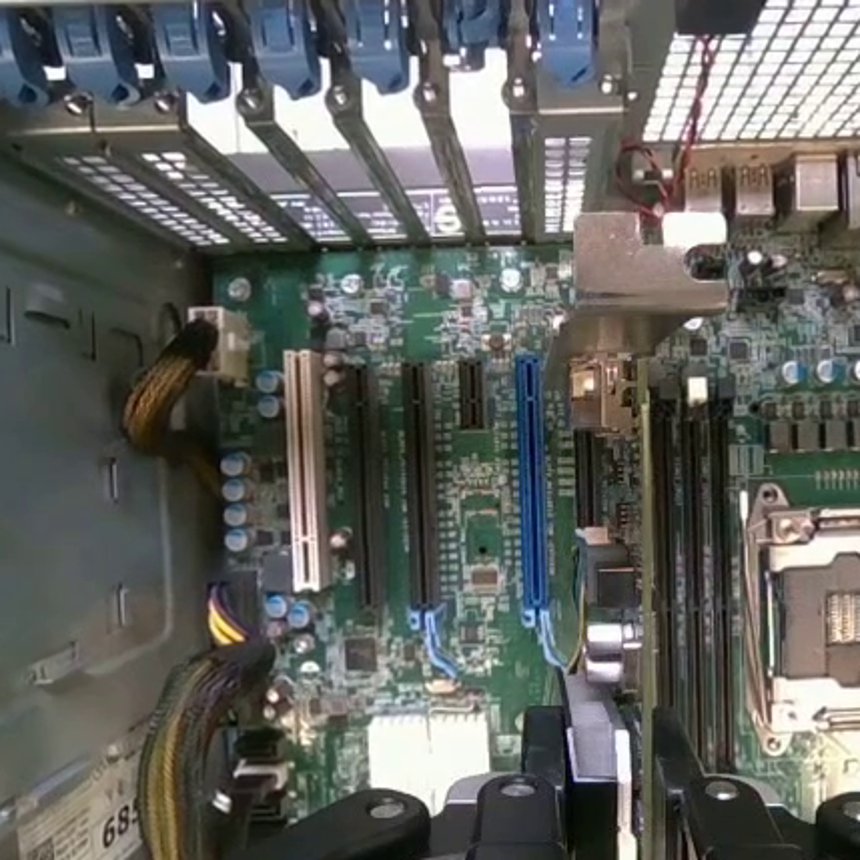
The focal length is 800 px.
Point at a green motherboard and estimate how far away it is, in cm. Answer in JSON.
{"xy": [359, 666], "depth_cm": 29.4}
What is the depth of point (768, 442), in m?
0.29
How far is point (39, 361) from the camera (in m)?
0.20
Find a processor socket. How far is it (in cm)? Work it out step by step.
Pixel: (846, 582)
Edge pixels: (845, 507), (851, 728)
Size in pixels = √((851 - 845)² + (728 - 507)²) = 221 px
Actual size ≈ 8.2 cm
Depth = focal length · actual size / size in pixels = 800 · 8.2 / 221 = 29.7 cm
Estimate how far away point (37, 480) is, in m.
0.20
